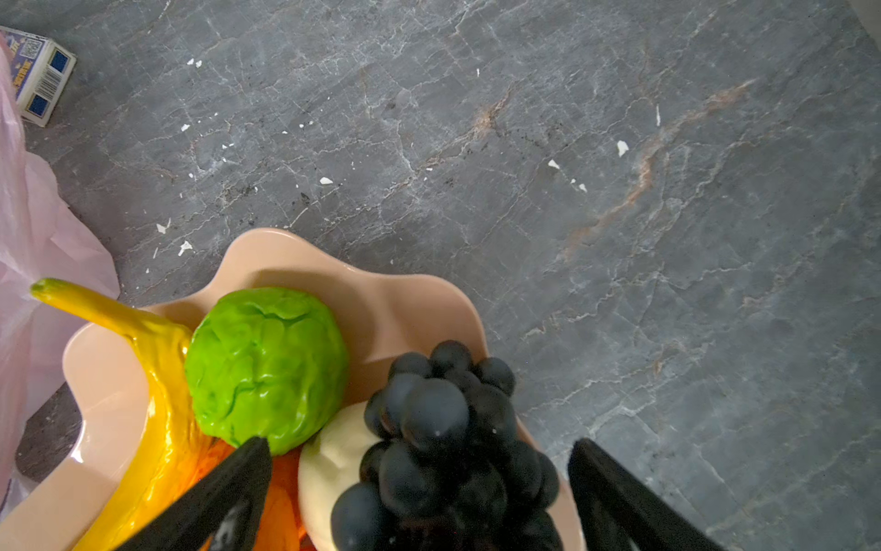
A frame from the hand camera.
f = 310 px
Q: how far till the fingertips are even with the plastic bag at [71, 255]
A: 5.5 inches.
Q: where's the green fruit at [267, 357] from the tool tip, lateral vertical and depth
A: Left by 2.3 inches, up by 0.3 inches and forward by 1.3 inches.
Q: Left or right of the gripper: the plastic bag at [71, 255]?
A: Left.
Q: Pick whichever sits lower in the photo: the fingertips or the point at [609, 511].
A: The point at [609, 511].
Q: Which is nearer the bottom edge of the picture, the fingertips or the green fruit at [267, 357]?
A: The fingertips.
